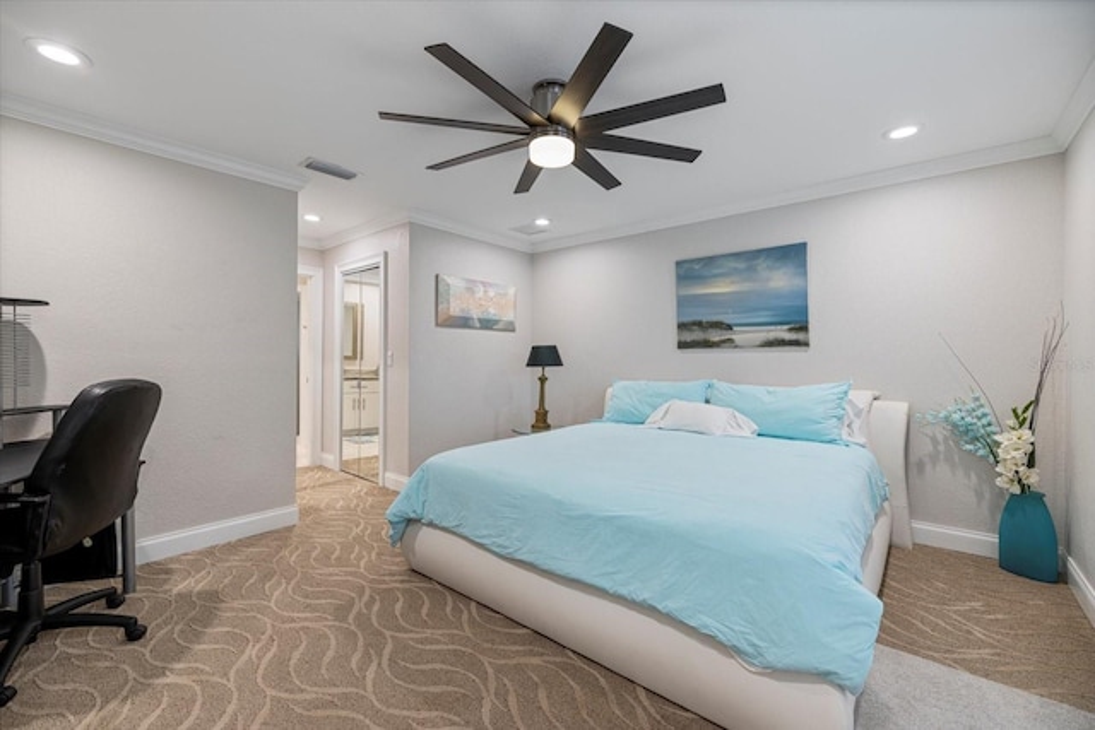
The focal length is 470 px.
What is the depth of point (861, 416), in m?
3.17
